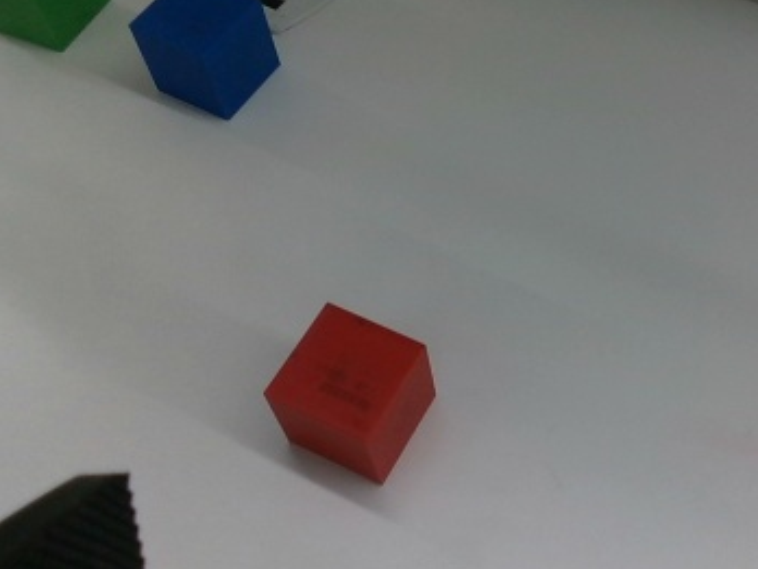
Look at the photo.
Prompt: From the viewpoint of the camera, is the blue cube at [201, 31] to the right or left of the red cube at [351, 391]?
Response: left

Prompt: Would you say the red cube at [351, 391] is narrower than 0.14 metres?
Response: yes

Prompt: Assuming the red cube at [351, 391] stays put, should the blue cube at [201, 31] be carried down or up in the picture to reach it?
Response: down

